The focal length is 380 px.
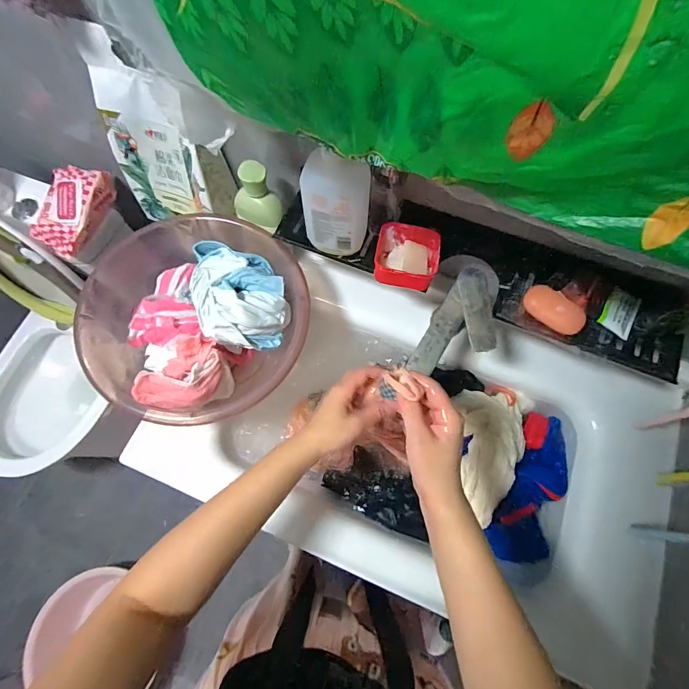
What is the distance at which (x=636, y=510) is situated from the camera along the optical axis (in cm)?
57.2

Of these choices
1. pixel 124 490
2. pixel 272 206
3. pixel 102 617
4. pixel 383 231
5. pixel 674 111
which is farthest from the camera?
pixel 124 490

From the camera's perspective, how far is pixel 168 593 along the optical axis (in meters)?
0.332

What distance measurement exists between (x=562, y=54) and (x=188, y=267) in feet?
1.961

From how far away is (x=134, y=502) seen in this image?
1.449 meters

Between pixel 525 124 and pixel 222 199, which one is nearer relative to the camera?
pixel 525 124

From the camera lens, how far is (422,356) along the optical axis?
53.0 centimetres

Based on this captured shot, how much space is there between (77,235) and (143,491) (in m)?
1.081

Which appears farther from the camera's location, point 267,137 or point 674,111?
point 267,137

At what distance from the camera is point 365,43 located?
0.687 ft

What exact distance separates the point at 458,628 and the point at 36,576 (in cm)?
164.6

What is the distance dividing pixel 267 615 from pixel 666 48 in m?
0.660

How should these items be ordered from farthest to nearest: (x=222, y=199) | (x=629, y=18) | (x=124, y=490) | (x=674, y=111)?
(x=124, y=490)
(x=222, y=199)
(x=674, y=111)
(x=629, y=18)

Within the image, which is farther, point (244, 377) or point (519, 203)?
point (244, 377)

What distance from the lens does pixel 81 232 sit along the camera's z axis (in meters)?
0.771

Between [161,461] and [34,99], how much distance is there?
884 mm

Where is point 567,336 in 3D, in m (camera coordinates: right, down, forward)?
(0.303, -0.011, 0.511)

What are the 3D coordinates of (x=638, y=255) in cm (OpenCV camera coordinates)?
(22.6, -6.9, 29.0)

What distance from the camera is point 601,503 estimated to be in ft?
1.948

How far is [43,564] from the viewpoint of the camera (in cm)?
134.5

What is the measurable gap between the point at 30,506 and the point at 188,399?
4.302 ft

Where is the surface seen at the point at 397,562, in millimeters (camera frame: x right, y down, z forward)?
(80, 328, 566)

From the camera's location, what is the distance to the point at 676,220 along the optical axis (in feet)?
0.848
